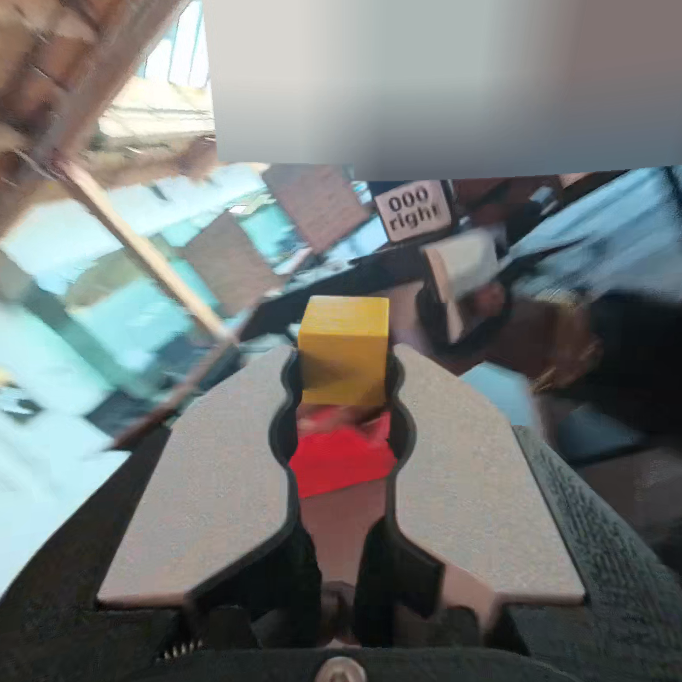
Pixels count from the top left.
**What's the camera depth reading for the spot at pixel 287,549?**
Seen from the camera, the spot at pixel 287,549 lies at a depth of 6.7 cm.

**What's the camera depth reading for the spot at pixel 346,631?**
Seen from the camera, the spot at pixel 346,631 lies at a depth of 31.0 cm.

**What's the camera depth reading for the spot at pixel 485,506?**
Seen from the camera, the spot at pixel 485,506 lies at a depth of 7.3 cm.

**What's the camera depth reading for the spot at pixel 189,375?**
Seen from the camera, the spot at pixel 189,375 lies at a depth of 283.5 cm.

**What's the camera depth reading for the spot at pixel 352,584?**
Seen from the camera, the spot at pixel 352,584 lies at a depth of 40.3 cm.

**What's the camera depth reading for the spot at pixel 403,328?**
Seen from the camera, the spot at pixel 403,328 lies at a depth of 23.1 cm.

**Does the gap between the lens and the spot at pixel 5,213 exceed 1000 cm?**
No

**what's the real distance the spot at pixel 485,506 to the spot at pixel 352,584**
In the real scene, the spot at pixel 485,506 and the spot at pixel 352,584 are separated by 39.0 cm, point to point.

